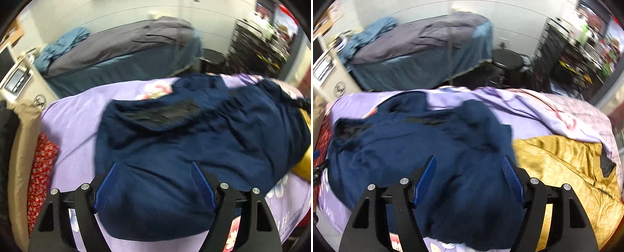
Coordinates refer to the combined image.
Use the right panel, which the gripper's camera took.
* **depth at the lilac floral sheet seen at (518, 113):** 0.328 metres
* **depth reading for the spot at (429, 139):** 0.217 metres
* **depth at the round black stool seen at (507, 61):** 0.887 metres
* **the round black stool seen at (507, 61) to the spot at (543, 70) straight line:** 0.325 metres
* **direct distance the lilac floral sheet seen at (518, 113)–the spot at (483, 24):** 0.786 metres
